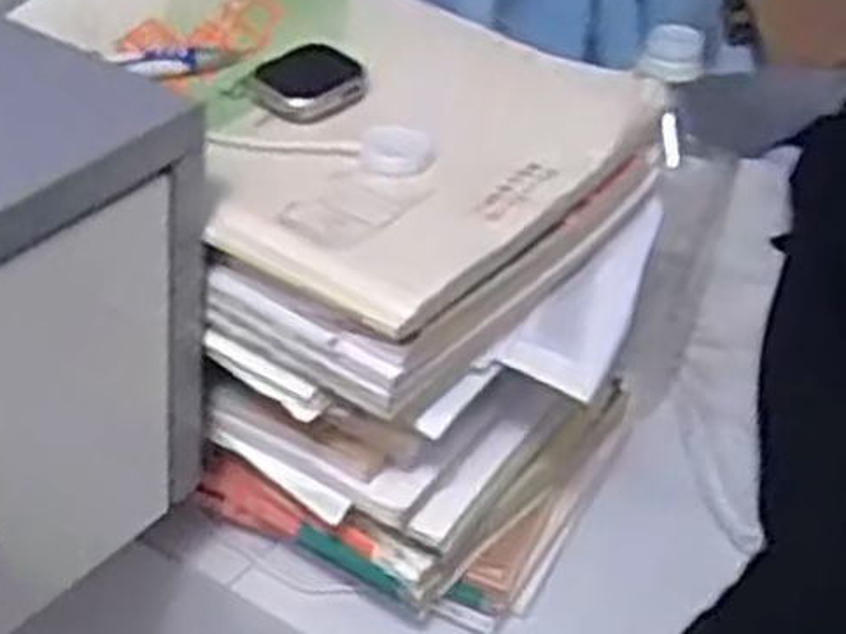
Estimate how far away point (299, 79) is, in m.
0.57
